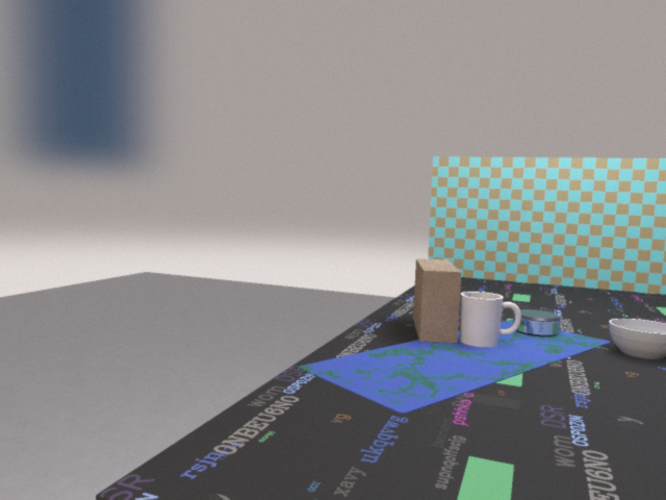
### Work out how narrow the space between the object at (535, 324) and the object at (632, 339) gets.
8.7 cm.

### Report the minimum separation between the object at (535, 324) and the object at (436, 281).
12.3 cm.

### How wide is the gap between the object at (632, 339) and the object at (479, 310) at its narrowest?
14.8 cm.

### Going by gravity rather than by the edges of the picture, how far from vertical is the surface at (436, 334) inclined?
0°.

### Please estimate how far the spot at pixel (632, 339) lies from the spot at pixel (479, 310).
24.5 cm.

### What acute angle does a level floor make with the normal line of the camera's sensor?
6°.

